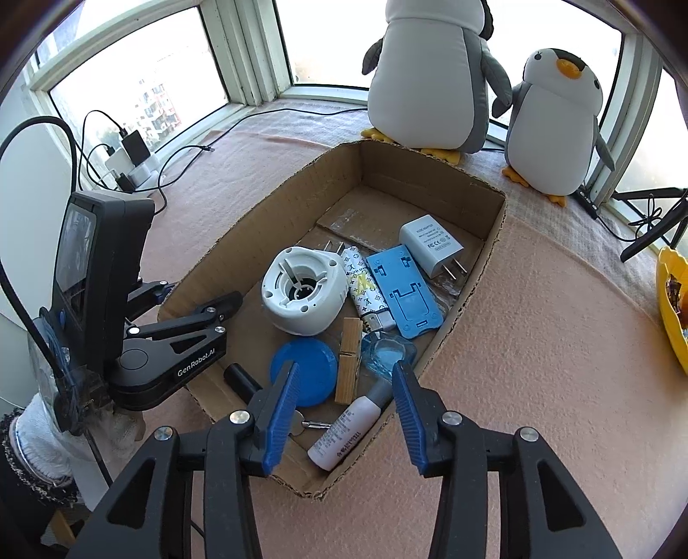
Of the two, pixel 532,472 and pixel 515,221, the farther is pixel 515,221.
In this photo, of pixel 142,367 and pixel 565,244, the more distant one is pixel 565,244.
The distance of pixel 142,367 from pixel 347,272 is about 165 millimetres.
